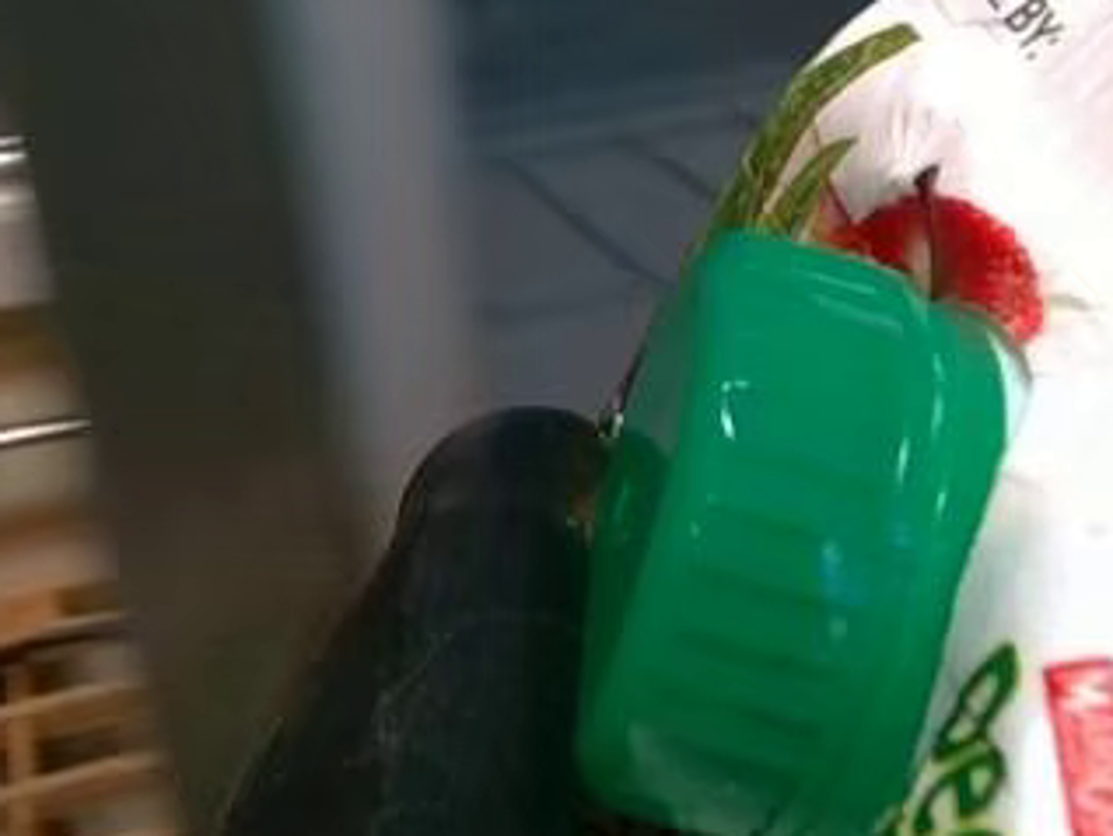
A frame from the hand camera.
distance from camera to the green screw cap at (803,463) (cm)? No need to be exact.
Roughly 6 cm
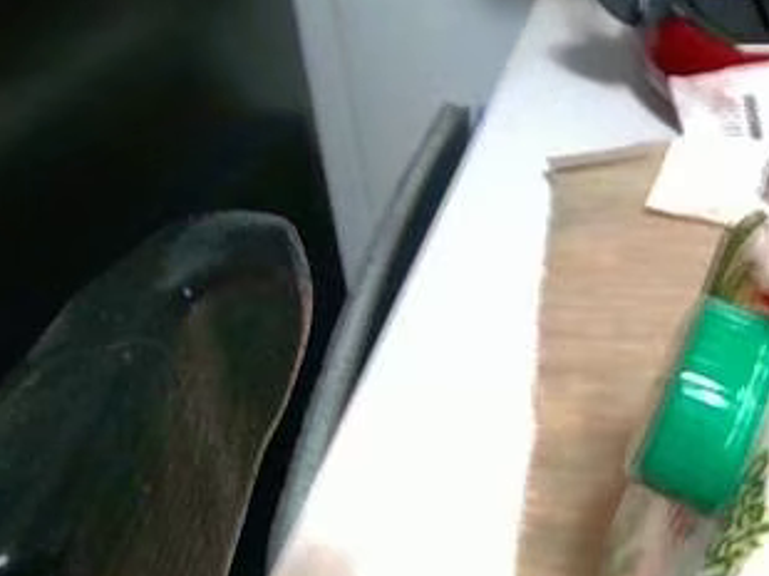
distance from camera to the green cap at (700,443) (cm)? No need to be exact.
Roughly 14 cm
